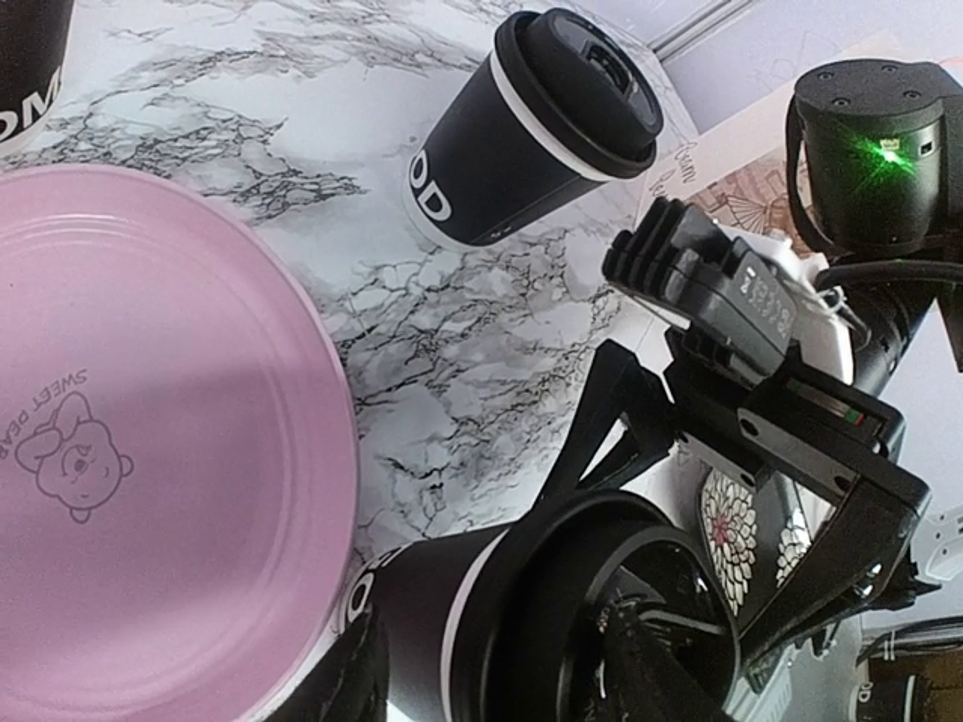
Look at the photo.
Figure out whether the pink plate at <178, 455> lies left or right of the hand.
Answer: left
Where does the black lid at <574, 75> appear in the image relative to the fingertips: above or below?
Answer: above
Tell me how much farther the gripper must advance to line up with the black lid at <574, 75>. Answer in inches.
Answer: 5.1
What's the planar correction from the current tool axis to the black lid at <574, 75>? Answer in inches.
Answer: 1.1 right / 4.6 up
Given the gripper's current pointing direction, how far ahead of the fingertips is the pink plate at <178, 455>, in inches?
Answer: 2.5
